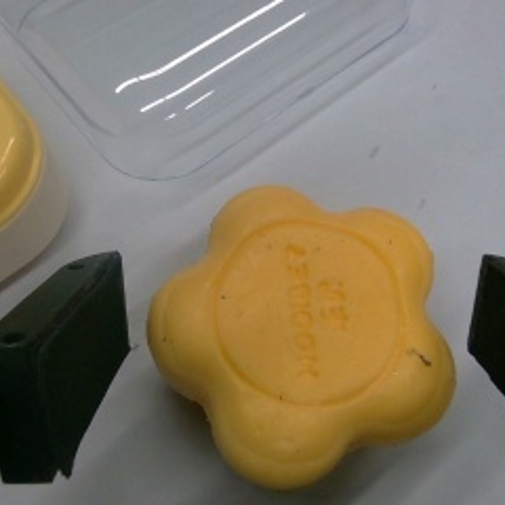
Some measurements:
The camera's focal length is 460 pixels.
For a two-finger grasp, how wide is the yellow flower-shaped soap bar? A rough figure will do.
=> 6 cm
Need depth of the yellow flower-shaped soap bar from the camera. A rough figure will do.
=> 9 cm
